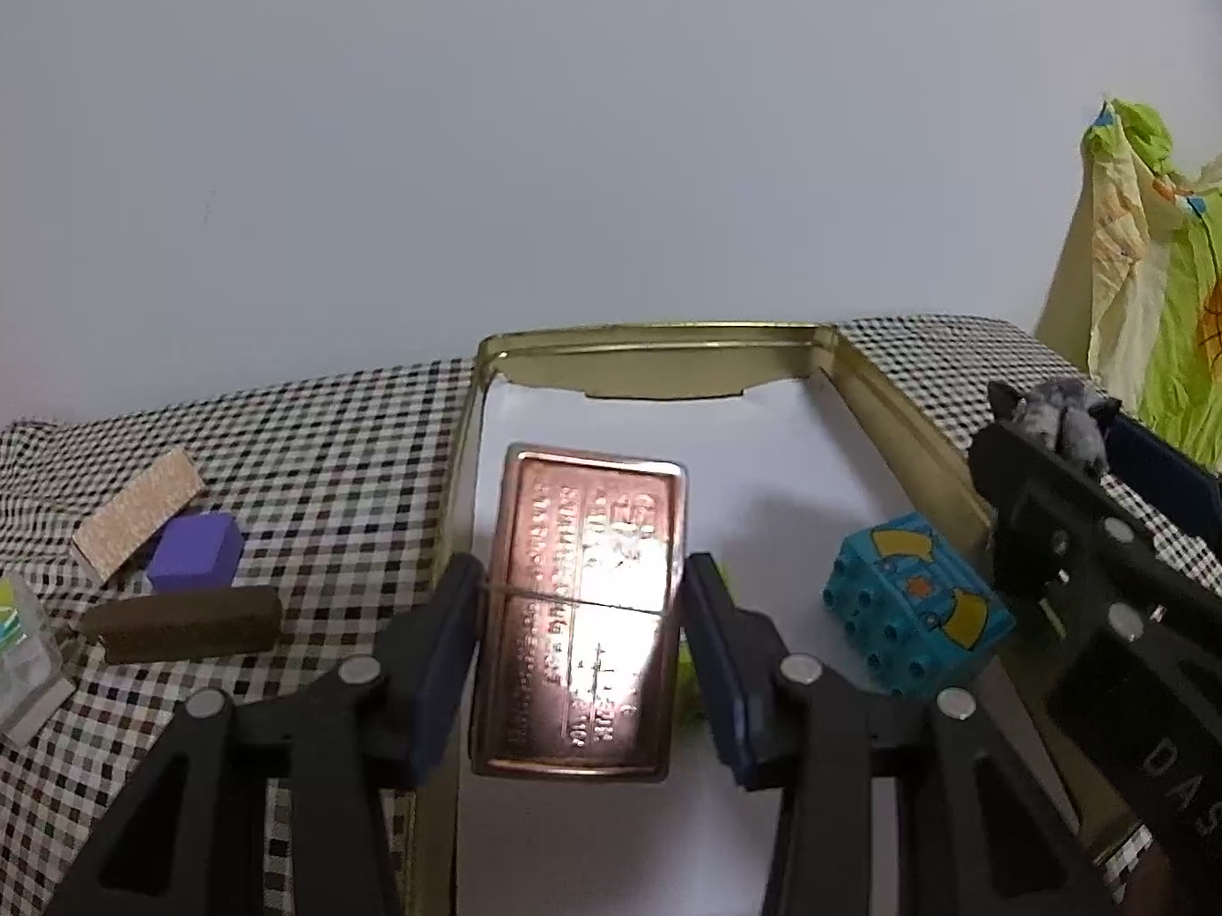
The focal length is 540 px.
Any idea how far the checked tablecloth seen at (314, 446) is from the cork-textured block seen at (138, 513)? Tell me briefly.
Just about 0.112 meters.
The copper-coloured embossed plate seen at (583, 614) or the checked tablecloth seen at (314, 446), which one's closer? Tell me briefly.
The copper-coloured embossed plate is closest.
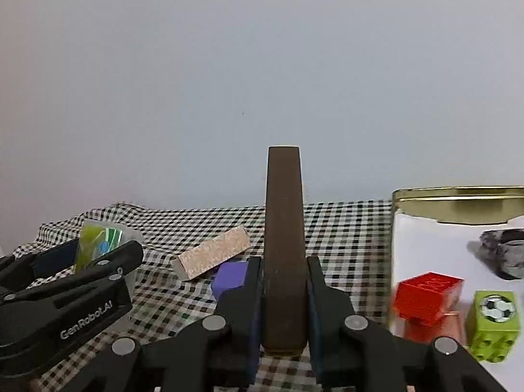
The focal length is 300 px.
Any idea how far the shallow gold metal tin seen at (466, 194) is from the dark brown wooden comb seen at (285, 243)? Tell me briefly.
Just about 0.261 meters.
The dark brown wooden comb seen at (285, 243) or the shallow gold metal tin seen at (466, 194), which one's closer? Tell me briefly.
The dark brown wooden comb is closest.
